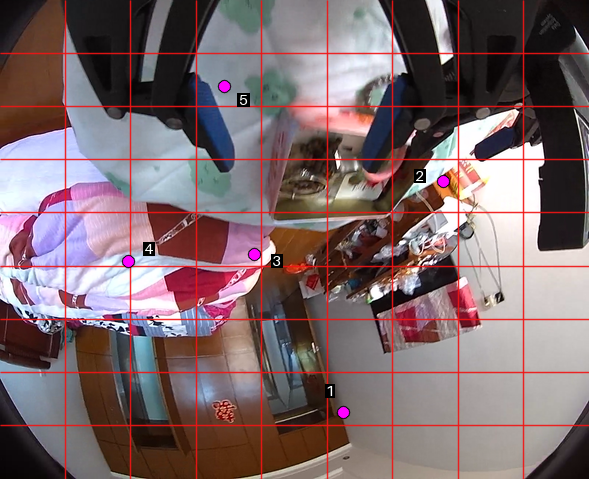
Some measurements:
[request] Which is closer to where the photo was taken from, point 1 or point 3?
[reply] point 3
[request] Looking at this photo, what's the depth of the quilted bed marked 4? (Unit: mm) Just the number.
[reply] 440
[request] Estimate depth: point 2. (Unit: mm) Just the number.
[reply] 1160
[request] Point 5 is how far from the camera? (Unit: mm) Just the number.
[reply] 168
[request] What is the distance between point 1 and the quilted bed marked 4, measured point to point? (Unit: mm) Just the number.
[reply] 3378
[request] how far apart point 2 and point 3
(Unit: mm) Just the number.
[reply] 1193
